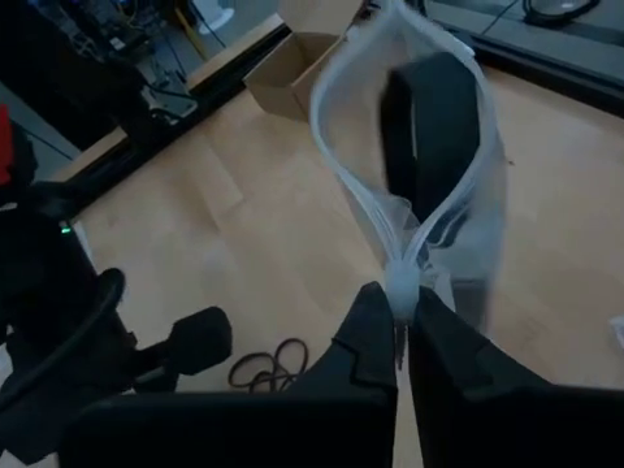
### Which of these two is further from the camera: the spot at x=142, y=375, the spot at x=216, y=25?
spot at x=216, y=25

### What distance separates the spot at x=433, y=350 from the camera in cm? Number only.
6.8

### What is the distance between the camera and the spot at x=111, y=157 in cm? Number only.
67.6

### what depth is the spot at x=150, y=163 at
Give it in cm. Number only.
65.4

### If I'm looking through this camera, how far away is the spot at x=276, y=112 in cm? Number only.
56.9

